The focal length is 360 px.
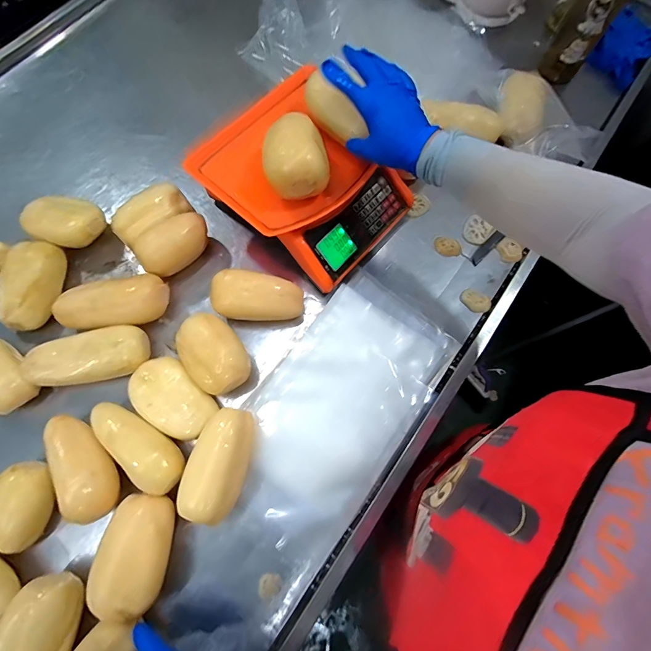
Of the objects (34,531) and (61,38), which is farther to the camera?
(61,38)

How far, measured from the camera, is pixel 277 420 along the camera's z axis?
0.541m

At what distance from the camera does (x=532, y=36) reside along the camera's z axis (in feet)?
2.553

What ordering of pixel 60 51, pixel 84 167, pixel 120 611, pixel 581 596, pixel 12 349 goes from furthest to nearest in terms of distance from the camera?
pixel 60 51 → pixel 84 167 → pixel 12 349 → pixel 120 611 → pixel 581 596

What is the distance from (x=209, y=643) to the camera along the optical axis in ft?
1.572

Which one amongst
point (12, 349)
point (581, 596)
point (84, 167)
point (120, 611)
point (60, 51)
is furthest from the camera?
point (60, 51)

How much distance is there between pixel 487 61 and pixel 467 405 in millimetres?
1043

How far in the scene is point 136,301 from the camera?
54.4cm

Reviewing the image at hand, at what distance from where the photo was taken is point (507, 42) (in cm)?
77.9

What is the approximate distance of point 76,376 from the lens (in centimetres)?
50.9

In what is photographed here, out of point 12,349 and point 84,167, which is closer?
point 12,349

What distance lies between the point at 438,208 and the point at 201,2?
2.393 feet

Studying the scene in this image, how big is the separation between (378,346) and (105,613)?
484 millimetres

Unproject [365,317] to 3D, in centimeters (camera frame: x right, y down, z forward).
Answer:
(6.5, -1.3, 59.1)

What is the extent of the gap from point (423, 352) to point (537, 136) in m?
0.429

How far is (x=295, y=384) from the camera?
553mm

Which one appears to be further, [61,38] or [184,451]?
[61,38]

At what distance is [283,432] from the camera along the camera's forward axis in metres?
0.539

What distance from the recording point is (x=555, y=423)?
25.9 cm

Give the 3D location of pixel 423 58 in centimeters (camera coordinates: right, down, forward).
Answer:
(22.1, -60.0, 80.9)

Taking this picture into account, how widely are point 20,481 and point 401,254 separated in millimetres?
651

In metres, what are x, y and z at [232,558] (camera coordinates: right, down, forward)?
(-0.128, 0.321, 0.495)

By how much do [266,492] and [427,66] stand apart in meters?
0.932
